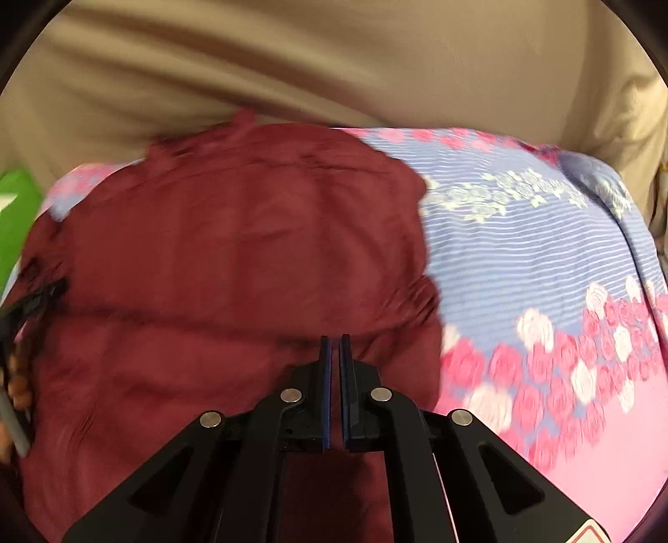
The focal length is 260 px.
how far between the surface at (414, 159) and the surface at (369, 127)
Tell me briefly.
Looks like 9.4 cm.
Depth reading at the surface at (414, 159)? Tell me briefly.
The camera is 25.9 cm from the surface at (414, 159).
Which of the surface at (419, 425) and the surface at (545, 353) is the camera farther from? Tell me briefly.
It would be the surface at (545, 353).
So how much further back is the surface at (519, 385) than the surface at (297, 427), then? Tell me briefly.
About 6.5 cm further away.
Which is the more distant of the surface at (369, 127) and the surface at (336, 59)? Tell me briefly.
The surface at (369, 127), by depth.
